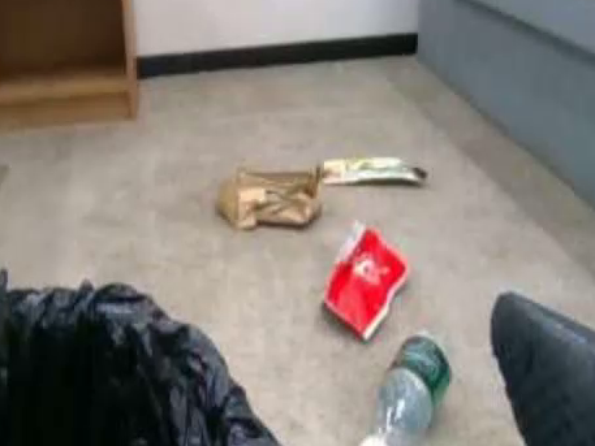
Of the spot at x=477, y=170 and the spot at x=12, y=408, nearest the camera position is the spot at x=12, y=408.
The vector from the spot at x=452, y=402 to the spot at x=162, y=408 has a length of four hundred ninety-eight millimetres.
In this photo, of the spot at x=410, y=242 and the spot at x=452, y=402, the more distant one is the spot at x=410, y=242.
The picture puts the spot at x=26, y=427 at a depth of three hundred forty-three millimetres.
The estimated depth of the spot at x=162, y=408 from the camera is three hundred twenty-nine millimetres.
